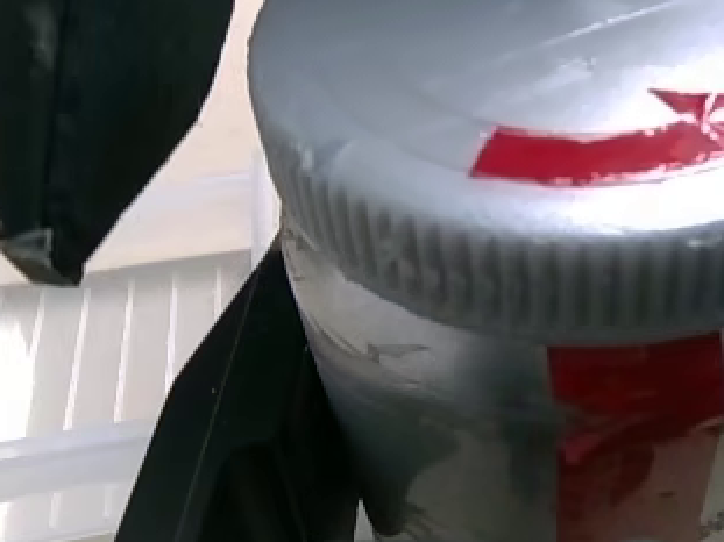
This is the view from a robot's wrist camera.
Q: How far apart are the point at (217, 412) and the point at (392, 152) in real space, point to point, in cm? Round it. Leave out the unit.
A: 4
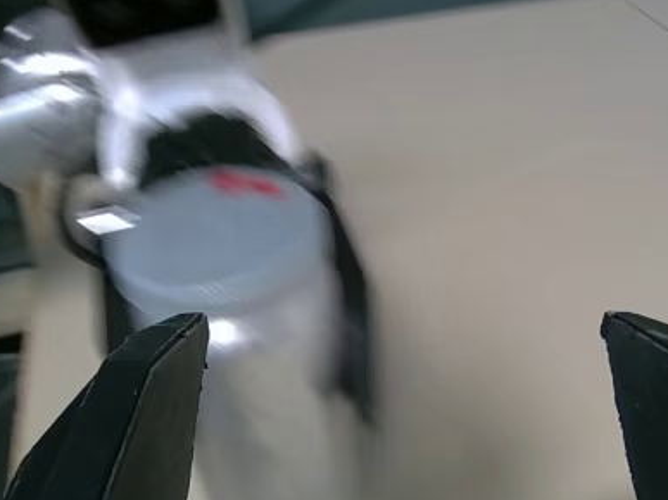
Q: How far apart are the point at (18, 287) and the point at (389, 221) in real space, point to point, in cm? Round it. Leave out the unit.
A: 84
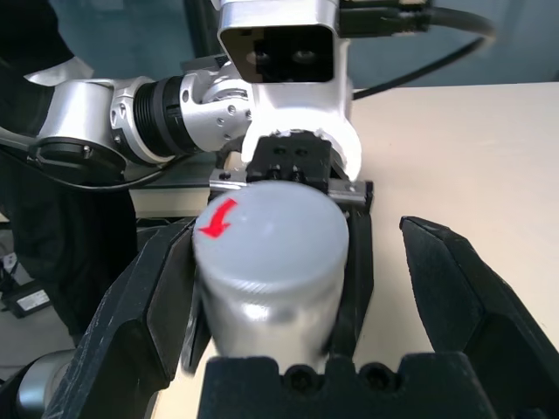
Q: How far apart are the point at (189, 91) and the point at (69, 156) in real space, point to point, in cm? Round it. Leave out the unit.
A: 11
